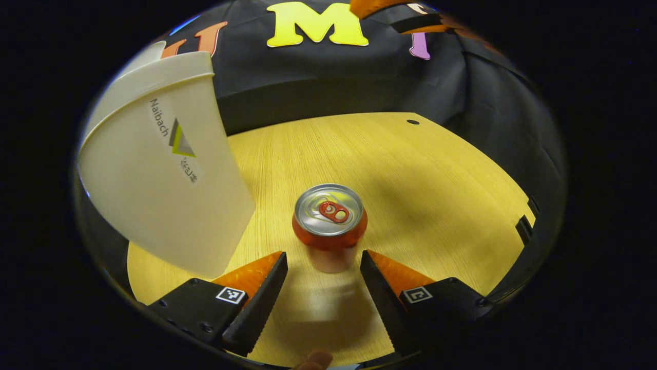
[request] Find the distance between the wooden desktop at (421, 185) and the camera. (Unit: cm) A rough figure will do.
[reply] 26
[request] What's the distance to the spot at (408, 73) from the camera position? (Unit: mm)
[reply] 449
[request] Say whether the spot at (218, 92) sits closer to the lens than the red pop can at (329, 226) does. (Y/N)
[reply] N
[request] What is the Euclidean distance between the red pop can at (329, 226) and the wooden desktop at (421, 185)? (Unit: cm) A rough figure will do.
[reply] 24
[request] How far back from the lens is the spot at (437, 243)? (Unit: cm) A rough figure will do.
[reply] 18
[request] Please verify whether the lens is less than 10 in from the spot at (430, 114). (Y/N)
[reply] N
